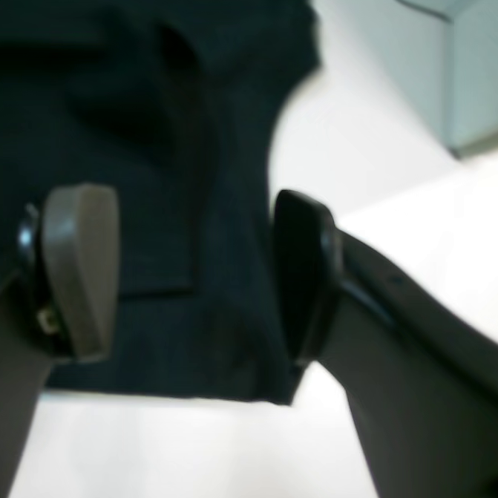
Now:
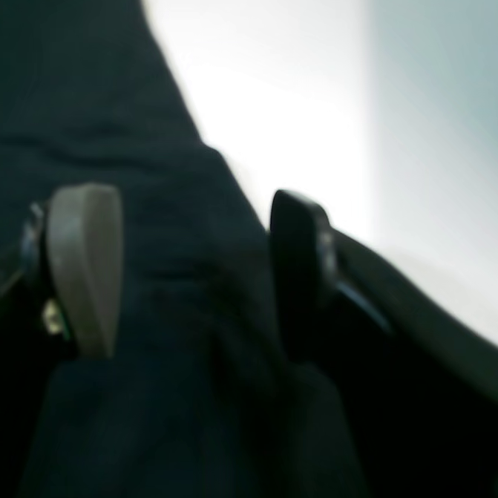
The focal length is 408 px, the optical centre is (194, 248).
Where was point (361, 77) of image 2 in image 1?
out of view
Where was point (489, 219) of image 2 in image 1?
[333, 52]
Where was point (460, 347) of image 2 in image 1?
on the gripper
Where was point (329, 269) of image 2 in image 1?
on the gripper
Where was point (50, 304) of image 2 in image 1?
on the gripper
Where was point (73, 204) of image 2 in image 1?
on the gripper
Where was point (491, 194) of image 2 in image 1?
[336, 40]
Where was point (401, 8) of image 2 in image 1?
out of view
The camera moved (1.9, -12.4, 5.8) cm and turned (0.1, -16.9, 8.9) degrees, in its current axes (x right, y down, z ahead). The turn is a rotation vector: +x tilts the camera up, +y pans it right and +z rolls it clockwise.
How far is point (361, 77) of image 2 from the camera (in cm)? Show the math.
In image 1: out of view, so can't triangulate
Depth by eye ≈ 17.3 cm
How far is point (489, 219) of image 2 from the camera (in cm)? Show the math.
In image 1: (333, 52)
Lens distortion: small
Corrected for the turn = (333, 52) rotated by (-0.1, 16.9, -8.9) degrees = (447, -9)
Disparity in y = -9 - 219 = -228 px
Pixels from centre = -9 - 248 = -257 px
Depth = (focal length * move down - pixels from centre * move ahead) / disparity = (408 * (-12.4) - (-257) * 5.8) / (-228) = (-5059.2 - (-1490.6)) / (-228) = -3568.6 / (-228) = 15.7 cm
